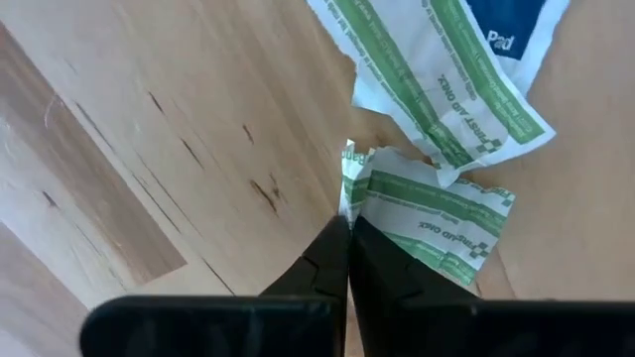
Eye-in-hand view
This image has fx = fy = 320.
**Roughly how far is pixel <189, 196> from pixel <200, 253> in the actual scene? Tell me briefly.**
Measured point to point, pixel <189, 196> and pixel <200, 253> are 2.1 centimeters apart.

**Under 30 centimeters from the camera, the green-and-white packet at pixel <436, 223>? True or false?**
True.

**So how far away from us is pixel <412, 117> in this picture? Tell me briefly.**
In camera coordinates, pixel <412, 117> has a depth of 9.7 centimeters.

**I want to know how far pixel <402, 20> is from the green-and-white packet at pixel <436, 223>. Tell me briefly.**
Pixel <402, 20> and the green-and-white packet at pixel <436, 223> sit about 6.5 centimeters from each other.

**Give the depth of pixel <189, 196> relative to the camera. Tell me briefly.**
The range from the camera to pixel <189, 196> is 10.3 centimeters.

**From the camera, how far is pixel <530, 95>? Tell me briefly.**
The camera is separated from pixel <530, 95> by 9.7 centimeters.

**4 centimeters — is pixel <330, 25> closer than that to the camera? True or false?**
False.

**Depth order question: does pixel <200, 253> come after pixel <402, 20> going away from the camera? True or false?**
True.

